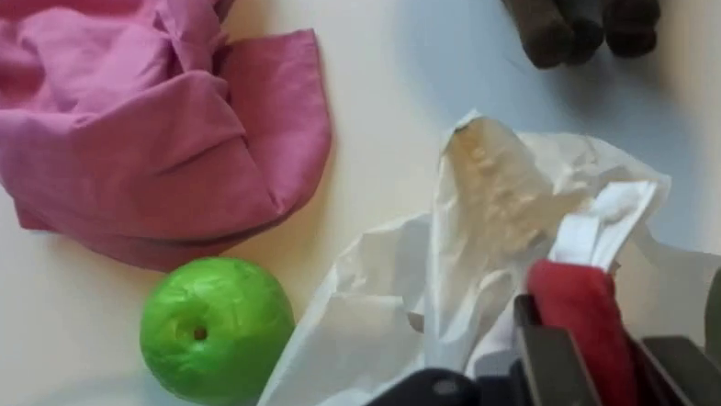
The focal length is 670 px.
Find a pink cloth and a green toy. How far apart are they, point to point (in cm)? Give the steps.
Pink cloth: at (151, 130), depth ≈ 34.0 cm
Green toy: at (216, 316), depth ≈ 33.0 cm
Gap in the image plane ≈ 9.9 cm
Depth gap = 34.0 − 33.0 = 1.0 cm
Straight-line distance = √(gap in the image plane² + depth gap²) = √(9.9² + 1.0²) = 10.0 cm
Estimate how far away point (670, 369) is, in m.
0.123
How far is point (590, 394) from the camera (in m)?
0.108
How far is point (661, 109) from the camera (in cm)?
41.7
